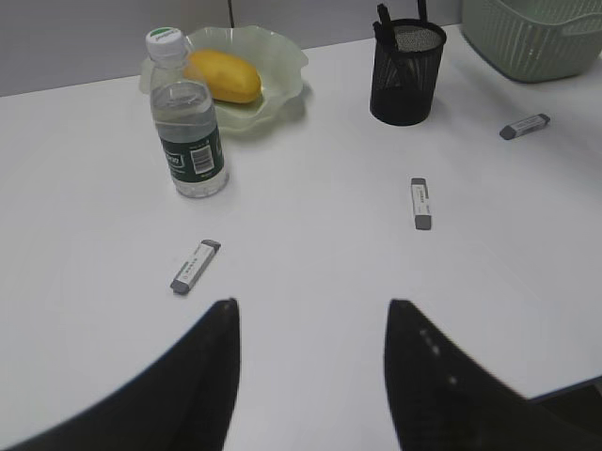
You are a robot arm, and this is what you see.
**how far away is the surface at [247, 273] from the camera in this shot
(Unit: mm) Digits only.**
434

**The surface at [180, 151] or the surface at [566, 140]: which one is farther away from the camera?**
surface at [566, 140]

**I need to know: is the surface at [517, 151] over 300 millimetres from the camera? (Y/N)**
Y

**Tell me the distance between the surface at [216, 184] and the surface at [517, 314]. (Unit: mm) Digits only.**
317

